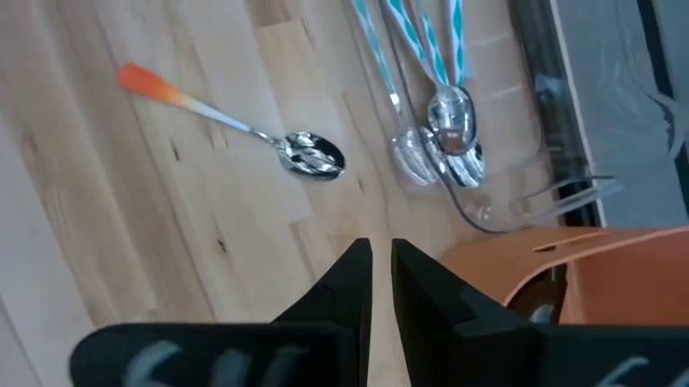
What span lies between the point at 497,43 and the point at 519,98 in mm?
52

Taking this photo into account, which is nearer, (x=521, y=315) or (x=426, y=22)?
(x=426, y=22)

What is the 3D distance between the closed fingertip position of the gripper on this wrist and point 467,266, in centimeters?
15.7

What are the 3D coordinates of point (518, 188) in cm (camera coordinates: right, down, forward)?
(15.3, -0.6, 31.5)

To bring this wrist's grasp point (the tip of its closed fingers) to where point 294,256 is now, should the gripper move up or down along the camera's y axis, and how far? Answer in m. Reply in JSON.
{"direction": "down", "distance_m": 0.030}

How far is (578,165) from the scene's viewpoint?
312mm

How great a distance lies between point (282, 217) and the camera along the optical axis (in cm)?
27.1

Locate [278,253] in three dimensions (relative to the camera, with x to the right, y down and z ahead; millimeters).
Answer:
(-55, 45, 272)

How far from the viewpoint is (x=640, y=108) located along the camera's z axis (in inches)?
13.39

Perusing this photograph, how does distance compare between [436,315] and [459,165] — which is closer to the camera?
[436,315]

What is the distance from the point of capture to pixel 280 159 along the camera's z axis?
0.268 m

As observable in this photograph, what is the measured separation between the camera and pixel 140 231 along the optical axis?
0.817ft

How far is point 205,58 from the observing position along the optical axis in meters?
0.253

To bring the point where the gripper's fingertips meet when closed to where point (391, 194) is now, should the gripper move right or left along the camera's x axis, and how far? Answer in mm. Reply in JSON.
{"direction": "right", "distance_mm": 24}

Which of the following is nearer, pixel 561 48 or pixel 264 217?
pixel 264 217

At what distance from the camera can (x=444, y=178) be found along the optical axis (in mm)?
280

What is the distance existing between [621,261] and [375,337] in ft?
0.699

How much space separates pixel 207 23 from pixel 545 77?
28.5 centimetres

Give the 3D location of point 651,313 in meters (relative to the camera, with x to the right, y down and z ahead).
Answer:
(0.241, 0.094, 0.274)

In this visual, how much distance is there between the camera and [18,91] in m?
0.229

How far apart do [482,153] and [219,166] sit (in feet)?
0.720

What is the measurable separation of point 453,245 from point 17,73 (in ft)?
1.127

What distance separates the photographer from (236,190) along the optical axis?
26.2 centimetres

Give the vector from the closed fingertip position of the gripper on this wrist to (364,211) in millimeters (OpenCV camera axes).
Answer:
(2, -5, 176)

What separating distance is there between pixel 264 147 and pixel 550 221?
0.267 meters

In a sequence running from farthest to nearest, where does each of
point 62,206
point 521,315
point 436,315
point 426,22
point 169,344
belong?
1. point 521,315
2. point 426,22
3. point 62,206
4. point 436,315
5. point 169,344

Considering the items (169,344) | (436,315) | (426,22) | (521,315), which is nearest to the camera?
(169,344)
